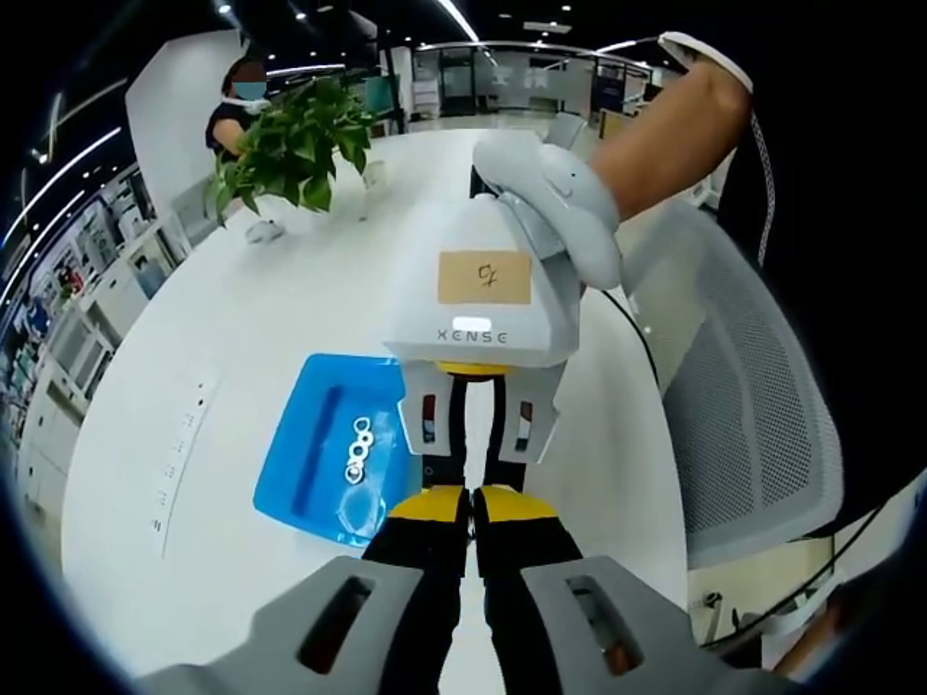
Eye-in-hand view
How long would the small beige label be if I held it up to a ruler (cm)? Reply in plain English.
That's around 2.5 cm.
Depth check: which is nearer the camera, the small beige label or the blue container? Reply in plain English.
The small beige label is nearer.
